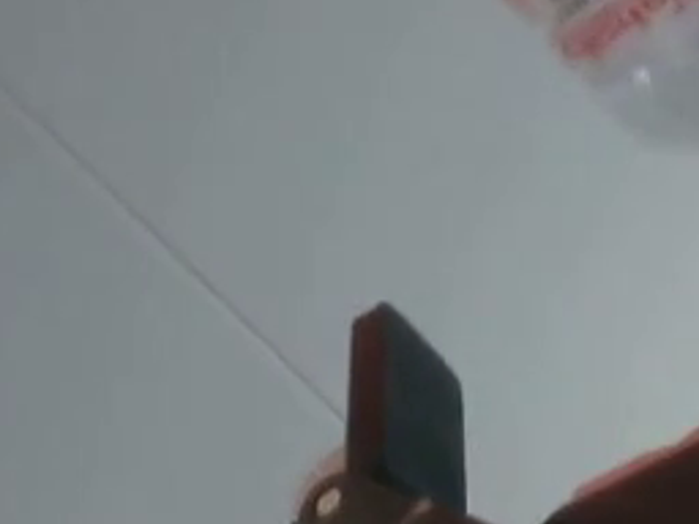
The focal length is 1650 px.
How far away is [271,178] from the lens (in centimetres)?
132.7

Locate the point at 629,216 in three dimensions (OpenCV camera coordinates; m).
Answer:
(0.228, -0.037, 1.351)

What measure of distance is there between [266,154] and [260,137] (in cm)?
1.3

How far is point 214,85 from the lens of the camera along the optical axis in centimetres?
131.2

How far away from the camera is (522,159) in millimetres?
1337

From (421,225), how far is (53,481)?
1.198ft

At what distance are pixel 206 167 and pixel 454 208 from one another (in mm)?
199

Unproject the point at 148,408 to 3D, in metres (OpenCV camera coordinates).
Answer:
(-0.163, 0.119, 1.354)

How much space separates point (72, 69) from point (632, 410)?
1.731ft

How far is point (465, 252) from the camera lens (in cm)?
134.7

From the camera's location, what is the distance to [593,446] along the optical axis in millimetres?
1384

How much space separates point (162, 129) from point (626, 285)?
39.4 centimetres

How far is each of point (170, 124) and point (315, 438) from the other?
279 millimetres

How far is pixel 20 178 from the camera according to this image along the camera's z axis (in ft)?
4.317

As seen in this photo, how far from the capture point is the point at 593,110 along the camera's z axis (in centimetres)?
133.4

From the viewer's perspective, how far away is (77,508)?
136.6 cm

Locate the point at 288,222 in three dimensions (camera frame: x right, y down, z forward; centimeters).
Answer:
(-4.9, -3.1, 133.3)

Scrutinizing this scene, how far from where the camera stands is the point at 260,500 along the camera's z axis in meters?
1.375
